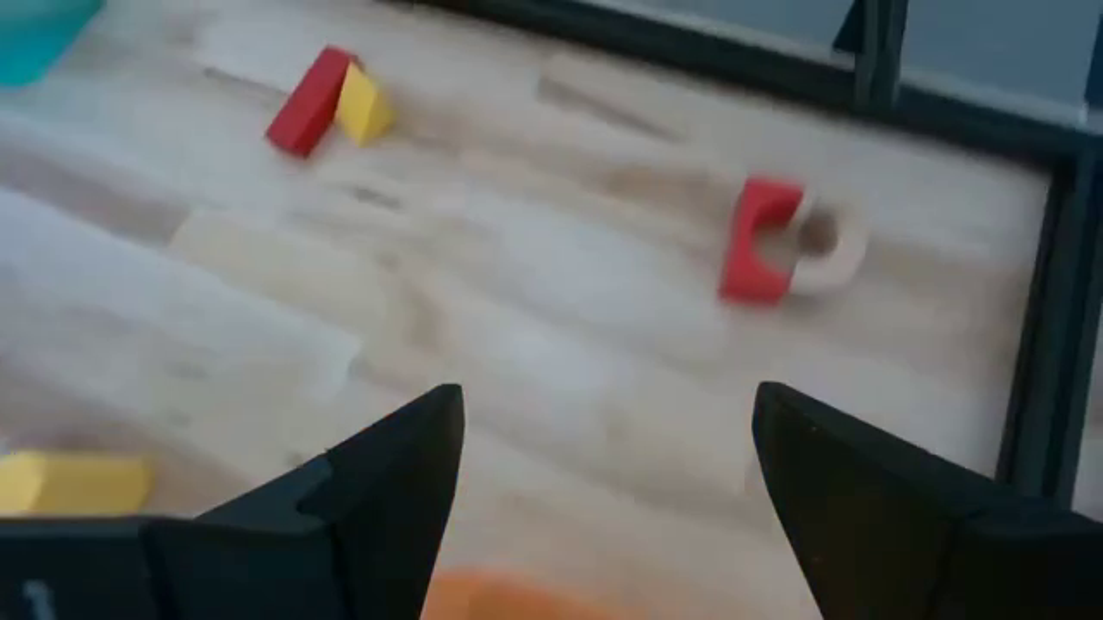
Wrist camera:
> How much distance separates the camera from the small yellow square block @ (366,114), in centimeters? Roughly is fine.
It's about 34 cm away.
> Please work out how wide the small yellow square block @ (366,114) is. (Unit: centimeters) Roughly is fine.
4 cm or so.
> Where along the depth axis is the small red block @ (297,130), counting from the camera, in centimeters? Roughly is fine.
Roughly 35 cm from the viewpoint.
